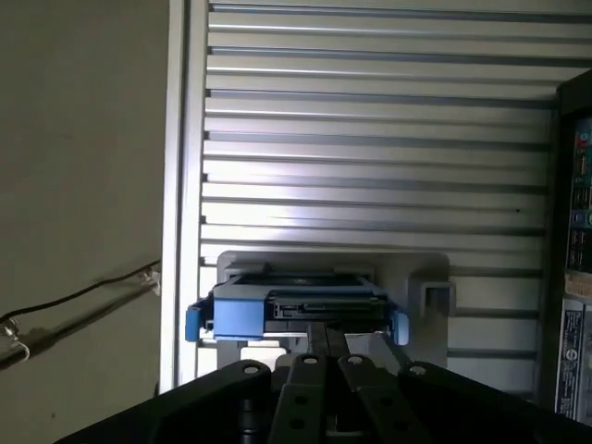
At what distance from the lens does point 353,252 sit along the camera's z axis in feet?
1.150

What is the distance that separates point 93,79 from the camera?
3.857 ft

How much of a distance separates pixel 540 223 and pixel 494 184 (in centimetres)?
6.0

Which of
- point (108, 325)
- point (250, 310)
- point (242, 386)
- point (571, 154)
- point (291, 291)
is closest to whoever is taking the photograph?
point (242, 386)

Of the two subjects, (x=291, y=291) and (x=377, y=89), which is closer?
(x=291, y=291)

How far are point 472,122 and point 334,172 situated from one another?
0.142 m

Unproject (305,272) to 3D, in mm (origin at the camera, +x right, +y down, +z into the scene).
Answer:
(10, 43, 347)

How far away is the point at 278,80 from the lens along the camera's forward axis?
35.4 centimetres

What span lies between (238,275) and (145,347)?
3.420ft

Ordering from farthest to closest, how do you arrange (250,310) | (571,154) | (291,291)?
(571,154) → (291,291) → (250,310)

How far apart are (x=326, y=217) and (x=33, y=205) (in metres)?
1.229

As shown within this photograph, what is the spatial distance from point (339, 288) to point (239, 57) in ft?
0.816

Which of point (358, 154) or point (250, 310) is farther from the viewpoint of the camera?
point (358, 154)

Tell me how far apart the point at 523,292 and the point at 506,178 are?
0.112m

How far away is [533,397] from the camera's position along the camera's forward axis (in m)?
0.351

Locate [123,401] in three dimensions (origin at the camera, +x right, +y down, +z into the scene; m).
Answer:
(-0.569, 0.578, 1.199)

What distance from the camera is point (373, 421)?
79mm

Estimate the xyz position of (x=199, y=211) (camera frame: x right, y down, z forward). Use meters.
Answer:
(-0.094, -0.015, 0.358)

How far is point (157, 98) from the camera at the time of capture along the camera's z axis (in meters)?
1.163

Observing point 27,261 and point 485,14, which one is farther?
point 27,261

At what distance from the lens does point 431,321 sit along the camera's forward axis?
34.8 centimetres

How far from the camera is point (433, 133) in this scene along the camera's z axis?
352 millimetres

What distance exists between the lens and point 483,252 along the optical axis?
1.155 feet
